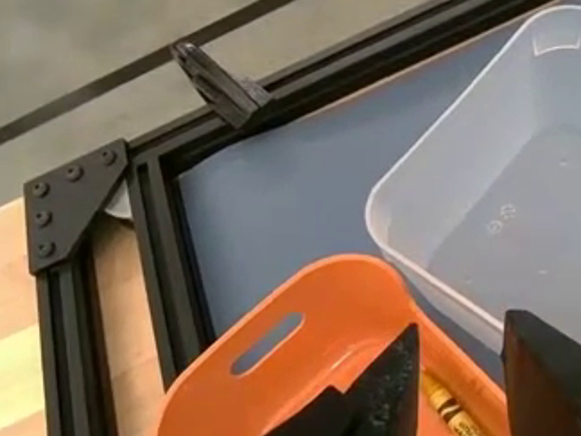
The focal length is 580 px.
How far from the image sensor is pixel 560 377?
0.071 metres

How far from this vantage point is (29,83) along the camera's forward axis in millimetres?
1897

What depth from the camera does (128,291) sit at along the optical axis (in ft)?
1.019

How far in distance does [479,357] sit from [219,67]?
20.7 centimetres

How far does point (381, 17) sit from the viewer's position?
151.7cm

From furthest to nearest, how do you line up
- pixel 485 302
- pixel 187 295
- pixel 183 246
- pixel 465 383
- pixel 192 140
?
pixel 192 140, pixel 183 246, pixel 187 295, pixel 485 302, pixel 465 383

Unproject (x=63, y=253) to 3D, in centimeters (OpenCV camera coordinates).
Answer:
(-11.1, 1.8, 31.3)

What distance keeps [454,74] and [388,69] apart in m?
0.037

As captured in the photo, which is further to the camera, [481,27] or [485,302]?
[481,27]

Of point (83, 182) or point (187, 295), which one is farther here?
point (83, 182)

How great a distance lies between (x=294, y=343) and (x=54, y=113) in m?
1.721

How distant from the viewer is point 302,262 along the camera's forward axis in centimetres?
28.4

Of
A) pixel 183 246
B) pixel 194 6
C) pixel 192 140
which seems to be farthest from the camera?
pixel 194 6

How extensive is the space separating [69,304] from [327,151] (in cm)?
14.8

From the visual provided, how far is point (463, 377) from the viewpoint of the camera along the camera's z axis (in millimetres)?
206

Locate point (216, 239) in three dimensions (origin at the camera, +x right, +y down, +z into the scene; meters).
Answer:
(-0.037, 0.011, 0.310)

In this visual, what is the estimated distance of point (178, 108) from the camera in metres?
1.617

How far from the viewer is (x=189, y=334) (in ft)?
0.876

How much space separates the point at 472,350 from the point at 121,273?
0.601ft

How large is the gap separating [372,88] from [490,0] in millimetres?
81

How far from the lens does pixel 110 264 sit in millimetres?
322

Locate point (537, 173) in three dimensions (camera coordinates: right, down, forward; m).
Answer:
(0.116, -0.021, 0.259)

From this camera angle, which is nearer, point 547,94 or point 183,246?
point 547,94
